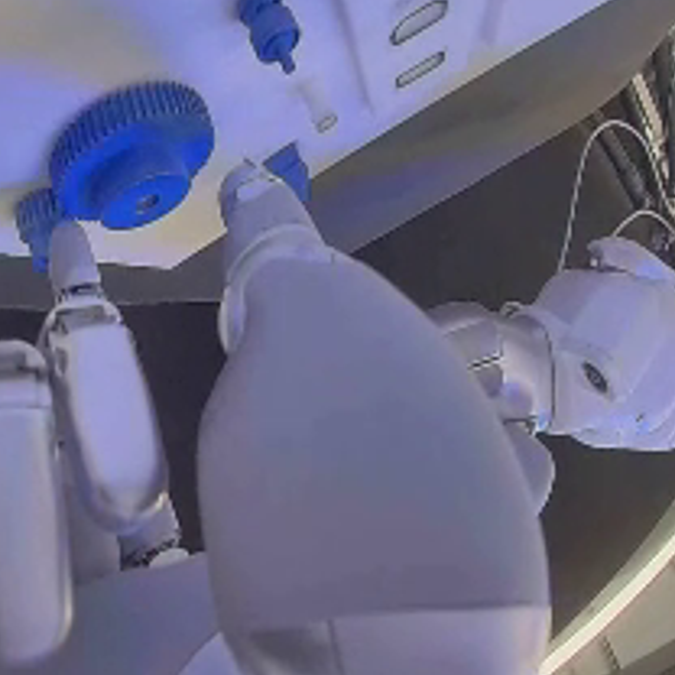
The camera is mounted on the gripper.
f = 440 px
Input: At which pixel can you see a gear, and how far away, in meters?
Output: column 134, row 154, 0.122 meters
Input: I'd like to know the distance between the surface at column 50, row 73 and the surface at column 14, row 261. Reply in plain English.
Output: It comes to 0.116 meters.
Input: how far away is the surface at column 79, row 76 from the camera in this shot
Reply in plain English.
Output: Maybe 0.097 meters.
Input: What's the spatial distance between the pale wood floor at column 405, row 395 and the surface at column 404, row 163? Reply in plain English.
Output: I don't see a pale wood floor.
